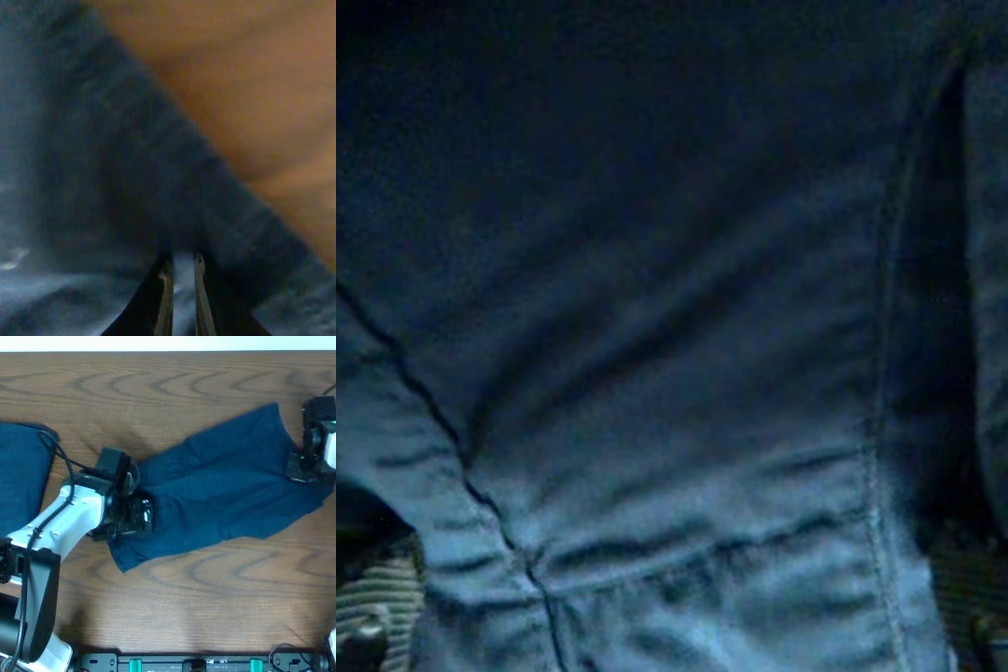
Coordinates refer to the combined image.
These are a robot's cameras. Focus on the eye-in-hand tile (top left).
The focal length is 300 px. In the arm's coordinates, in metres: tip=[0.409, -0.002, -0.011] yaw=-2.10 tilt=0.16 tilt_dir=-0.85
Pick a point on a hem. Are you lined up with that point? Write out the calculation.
Hem: at (200, 178)
Going straight down, the gripper lands at: (183, 278)
Gap right in the picture ~ 0.005 m
Gap up in the picture ~ 0.033 m
Picture right, in the arm's axes = (cos(yaw), sin(yaw)) = (cos(-2.10), sin(-2.10)) = (-0.505, -0.863)
Picture up, in the arm's axes = (-sin(yaw), cos(yaw)) = (0.863, -0.505)
Move = gap right * picture right + gap up * picture up = 0.005 * (-0.505, -0.863) + 0.033 * (0.863, -0.505) = (0.026, -0.021) m
Target = tip + move = (0.409, -0.002) + (0.026, -0.021) = (0.435, -0.023) m
Distance to move = sqrt(0.026**2 + (-0.021)**2) = 0.033 m
Lined up (within 0.02 m)? 0.033 >= 0.02, so no
